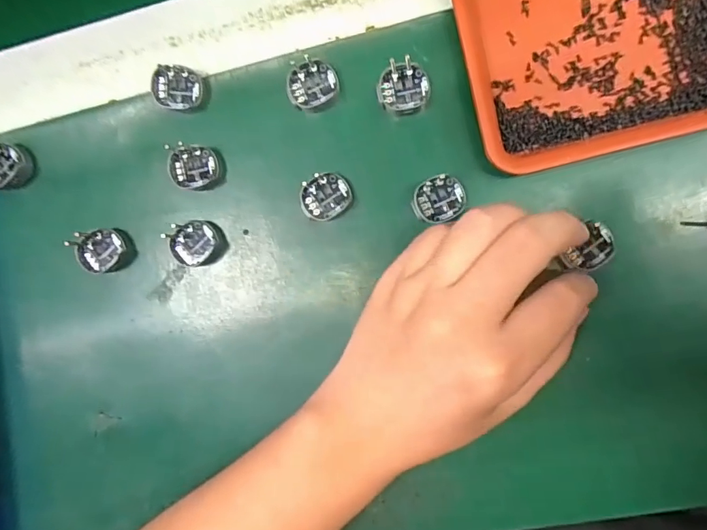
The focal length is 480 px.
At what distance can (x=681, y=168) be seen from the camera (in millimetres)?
255

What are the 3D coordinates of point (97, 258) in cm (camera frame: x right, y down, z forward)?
(-15.4, -0.4, 28.8)

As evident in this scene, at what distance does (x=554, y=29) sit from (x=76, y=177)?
29.7 centimetres

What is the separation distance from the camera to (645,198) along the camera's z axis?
26.1 centimetres

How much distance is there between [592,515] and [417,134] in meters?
0.243

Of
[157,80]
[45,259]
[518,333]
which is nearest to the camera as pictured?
[518,333]

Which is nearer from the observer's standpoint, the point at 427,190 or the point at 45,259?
the point at 427,190

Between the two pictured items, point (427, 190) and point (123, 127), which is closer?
point (427, 190)

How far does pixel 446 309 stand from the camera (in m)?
0.197

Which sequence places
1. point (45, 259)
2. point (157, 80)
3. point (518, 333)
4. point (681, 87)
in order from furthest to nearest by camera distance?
point (45, 259)
point (157, 80)
point (681, 87)
point (518, 333)

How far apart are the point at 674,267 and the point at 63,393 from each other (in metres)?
0.379

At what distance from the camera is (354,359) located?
0.233 metres

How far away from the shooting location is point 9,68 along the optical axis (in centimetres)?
30.3

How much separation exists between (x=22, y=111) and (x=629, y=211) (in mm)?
372

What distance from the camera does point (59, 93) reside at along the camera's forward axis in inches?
11.73

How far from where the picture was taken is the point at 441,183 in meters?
0.260

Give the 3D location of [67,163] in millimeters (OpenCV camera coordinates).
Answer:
(-181, -64, 304)

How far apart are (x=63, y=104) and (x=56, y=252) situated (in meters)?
0.093

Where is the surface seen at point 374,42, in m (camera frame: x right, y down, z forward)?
(0.012, -0.126, 0.271)

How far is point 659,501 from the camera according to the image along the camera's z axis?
0.275 meters

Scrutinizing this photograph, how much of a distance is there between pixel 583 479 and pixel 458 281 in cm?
17.4

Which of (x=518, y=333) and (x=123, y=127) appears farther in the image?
(x=123, y=127)

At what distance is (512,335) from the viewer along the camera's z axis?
0.623ft
